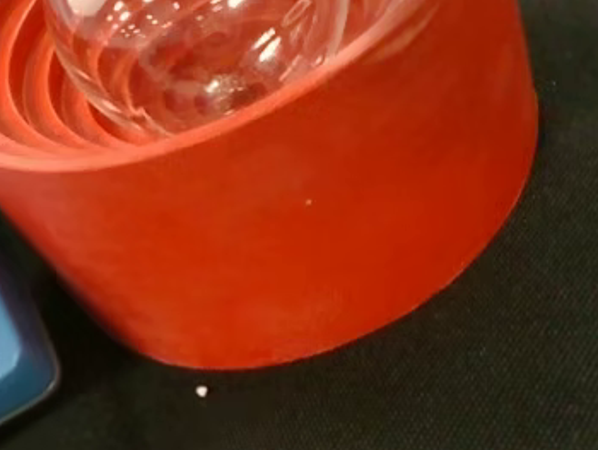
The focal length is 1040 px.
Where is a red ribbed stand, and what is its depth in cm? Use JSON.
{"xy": [303, 189], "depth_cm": 13.9}
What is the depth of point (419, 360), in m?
0.155
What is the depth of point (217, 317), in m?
0.157
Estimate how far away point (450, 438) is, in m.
0.145
